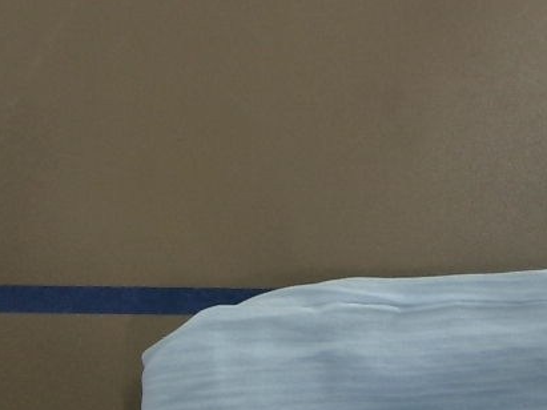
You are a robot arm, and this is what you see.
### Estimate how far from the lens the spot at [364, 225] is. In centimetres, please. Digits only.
23.8

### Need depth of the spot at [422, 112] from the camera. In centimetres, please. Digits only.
25.6

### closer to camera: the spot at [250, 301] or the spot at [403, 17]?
spot at [250, 301]

